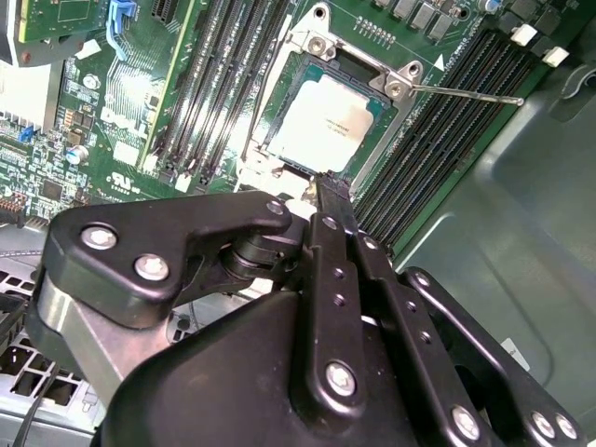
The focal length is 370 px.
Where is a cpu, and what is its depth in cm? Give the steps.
Position in the image: (326, 126)
Edges: (302, 166), (346, 87)
Span in pixels = √((346 − 302)² + (166 − 87)²) = 90 px
Real span ≈ 4.8 cm
Depth = focal length × real span ÷ span in pixels = 370 × 4.8 ÷ 90 = 19.7 cm
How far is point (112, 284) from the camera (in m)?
0.064
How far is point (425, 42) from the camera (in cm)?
18.3
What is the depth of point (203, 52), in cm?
18.2
